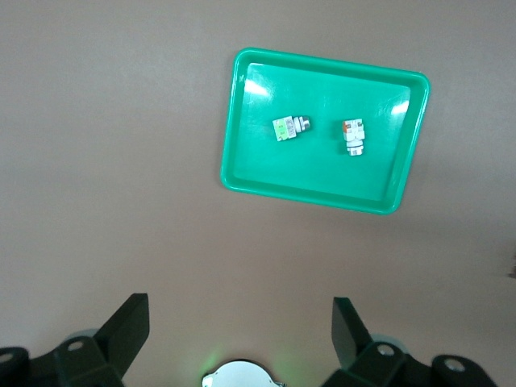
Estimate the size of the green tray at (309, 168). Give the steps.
Actual span ≈ 33.8 cm
Edges: (227, 117), (415, 146)
Apparent span = √((415 − 227)² + (146 − 117)²) = 190 px
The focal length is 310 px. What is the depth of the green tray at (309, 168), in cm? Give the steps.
Distance from the camera = focal length × actual span / apparent span = 310 × 33.8 / 190 = 55.1 cm
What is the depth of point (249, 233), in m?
0.64
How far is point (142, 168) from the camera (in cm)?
61.4
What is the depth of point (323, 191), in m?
0.60
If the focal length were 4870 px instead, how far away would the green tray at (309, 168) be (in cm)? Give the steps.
Distance from the camera = focal length × actual span / apparent span = 4870 × 33.8 / 190 = 866.3 cm
